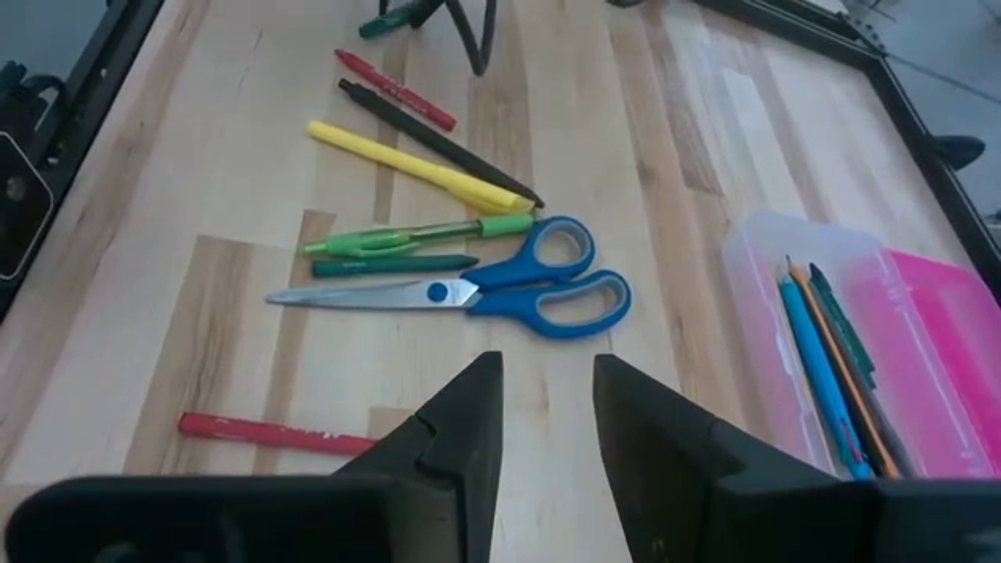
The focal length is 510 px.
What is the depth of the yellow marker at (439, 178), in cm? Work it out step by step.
True span: about 13.1 cm
Edges: (308, 126), (523, 212)
Apparent span = sqrt((523 - 308)^2 + (212 - 126)^2) = 232 px
Depth = focal length * true span / apparent span = 510 * 13.1 / 232 = 28.8 cm
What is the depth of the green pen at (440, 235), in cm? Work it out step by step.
True span: about 12.8 cm
Edges: (304, 251), (531, 226)
Apparent span = sqrt((531 - 304)^2 + (251 - 226)^2) = 228 px
Depth = focal length * true span / apparent span = 510 * 12.8 / 228 = 28.6 cm
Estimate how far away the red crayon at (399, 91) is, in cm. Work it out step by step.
True span: about 9.0 cm
Edges: (334, 51), (454, 126)
Apparent span = sqrt((454 - 334)^2 + (126 - 51)^2) = 142 px
Depth = focal length * true span / apparent span = 510 * 9.0 / 142 = 32.3 cm
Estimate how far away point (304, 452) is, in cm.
21.0
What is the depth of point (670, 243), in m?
0.356
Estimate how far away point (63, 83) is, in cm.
24.7
